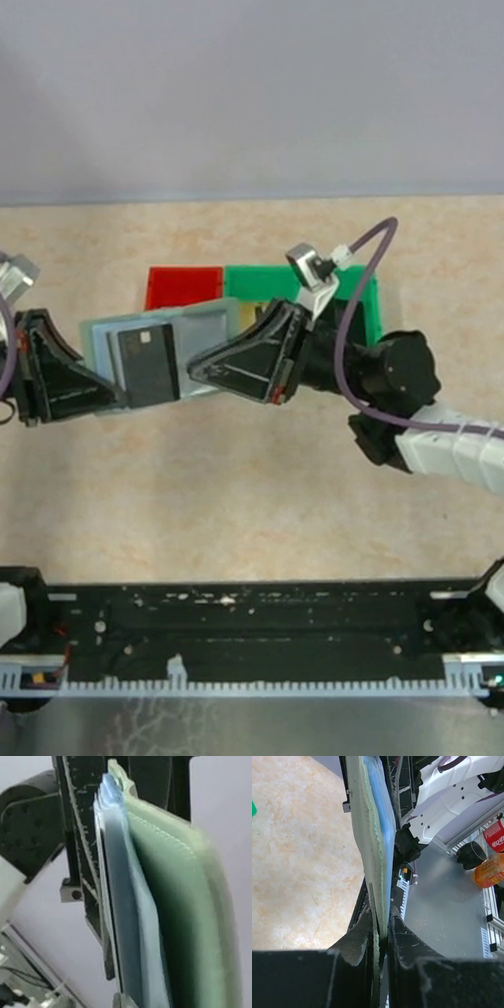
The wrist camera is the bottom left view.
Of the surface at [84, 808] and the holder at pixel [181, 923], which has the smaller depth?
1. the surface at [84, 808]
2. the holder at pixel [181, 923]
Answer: 2
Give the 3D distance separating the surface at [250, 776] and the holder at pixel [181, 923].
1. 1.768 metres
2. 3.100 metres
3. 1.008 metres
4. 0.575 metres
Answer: 4
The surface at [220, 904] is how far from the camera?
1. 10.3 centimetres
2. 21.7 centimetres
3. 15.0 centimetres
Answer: 1
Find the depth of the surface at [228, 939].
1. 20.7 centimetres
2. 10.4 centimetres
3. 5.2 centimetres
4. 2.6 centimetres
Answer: 2
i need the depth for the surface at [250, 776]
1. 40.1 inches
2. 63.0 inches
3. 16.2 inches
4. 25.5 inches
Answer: 4
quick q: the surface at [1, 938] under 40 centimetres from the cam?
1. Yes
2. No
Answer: 2
